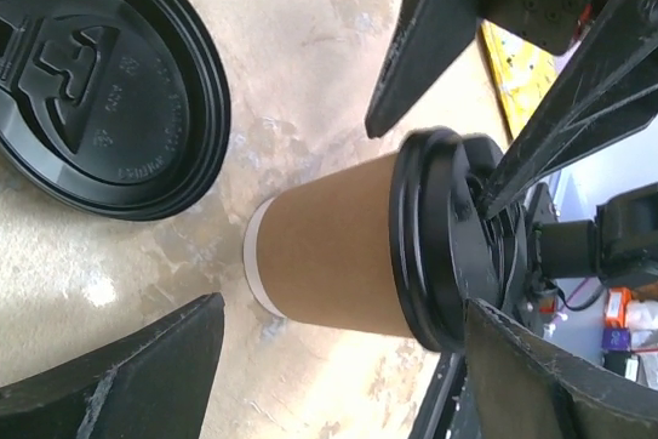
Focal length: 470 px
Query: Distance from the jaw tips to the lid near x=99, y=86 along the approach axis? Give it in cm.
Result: 6 centimeters
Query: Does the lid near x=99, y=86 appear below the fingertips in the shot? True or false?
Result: false
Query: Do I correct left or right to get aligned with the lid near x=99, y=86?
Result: left
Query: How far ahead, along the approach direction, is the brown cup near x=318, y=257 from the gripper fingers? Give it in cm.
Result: 2 centimeters
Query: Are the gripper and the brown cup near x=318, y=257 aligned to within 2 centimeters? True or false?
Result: true
